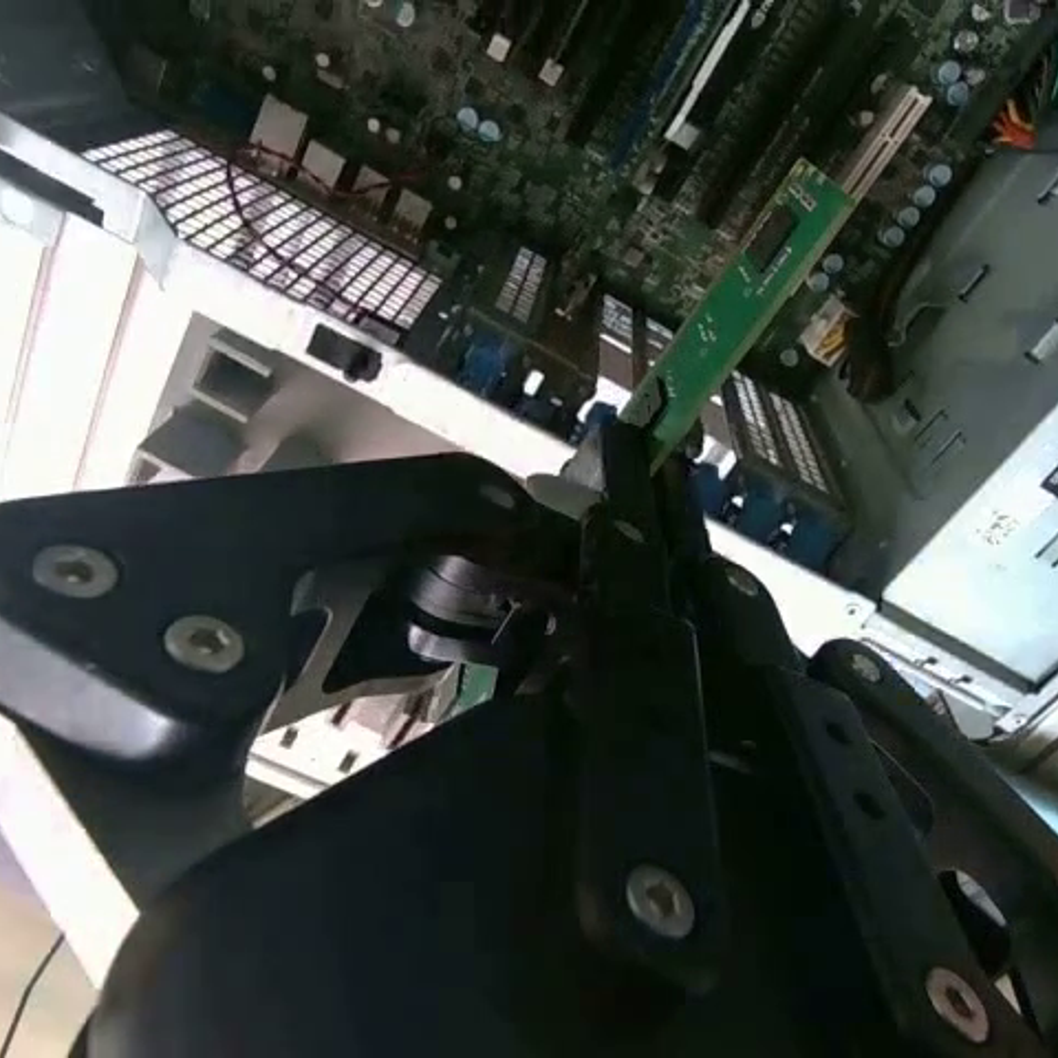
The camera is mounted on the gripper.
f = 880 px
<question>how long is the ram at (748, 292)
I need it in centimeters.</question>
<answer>~5.3 cm</answer>
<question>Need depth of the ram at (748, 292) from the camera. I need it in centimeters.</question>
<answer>~15.7 cm</answer>
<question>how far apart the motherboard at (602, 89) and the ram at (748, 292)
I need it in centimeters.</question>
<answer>~21.4 cm</answer>
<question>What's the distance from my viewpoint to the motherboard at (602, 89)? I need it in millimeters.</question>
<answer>~331 mm</answer>
